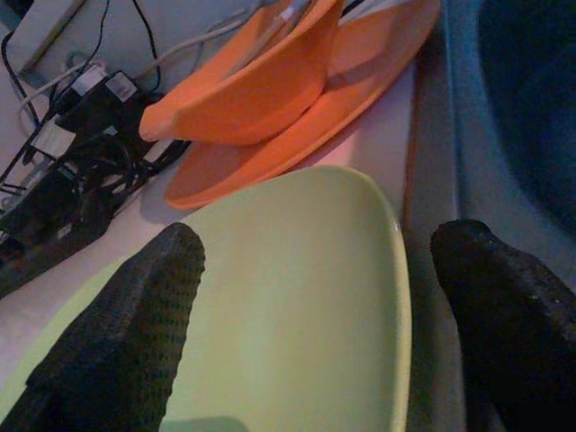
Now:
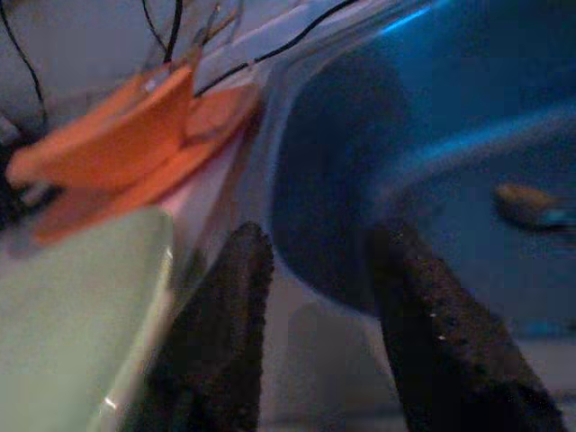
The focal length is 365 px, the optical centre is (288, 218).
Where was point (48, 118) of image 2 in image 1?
[162, 75]
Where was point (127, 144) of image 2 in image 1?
[274, 84]
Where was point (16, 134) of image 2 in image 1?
[135, 94]
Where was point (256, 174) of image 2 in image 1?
[462, 113]
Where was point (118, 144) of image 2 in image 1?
[264, 84]
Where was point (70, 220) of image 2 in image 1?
[204, 181]
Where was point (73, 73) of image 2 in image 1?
[186, 21]
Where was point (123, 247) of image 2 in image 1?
[291, 216]
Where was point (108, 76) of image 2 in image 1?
[221, 20]
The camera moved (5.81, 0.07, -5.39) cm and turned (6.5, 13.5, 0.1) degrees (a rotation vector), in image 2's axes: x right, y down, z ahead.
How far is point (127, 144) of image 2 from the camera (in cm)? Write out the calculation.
Same point in image 1: (274, 84)
Lens distortion: small
Corrected for the turn = (274, 84) rotated by (-6.5, -13.5, -0.1) degrees = (187, 126)
Shift in x = 187 - 127 = 60 px
Pixels from centre = 187 - 288 = -101 px
Depth = (focal length * move right - pixels from centre * move ahead) / shift = (365 * 5.81 - (-101) * (-5.39)) / 60 = (2120.65 - 544.39) / 60 = 1576.26 / 60 = 26.3 cm
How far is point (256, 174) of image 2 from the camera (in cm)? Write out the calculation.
Same point in image 1: (462, 113)
Lens distortion: small
Corrected for the turn = (462, 113) rotated by (-6.5, -13.5, -0.1) degrees = (362, 163)
Shift in x = 362 - 256 = 106 px
Pixels from centre = 362 - 288 = 74 px
Depth = (focal length * move right - pixels from centre * move ahead) / shift = (365 * 5.81 - 74 * (-5.39)) / 106 = (2120.65 - (-398.86)) / 106 = 2519.51 / 106 = 23.8 cm
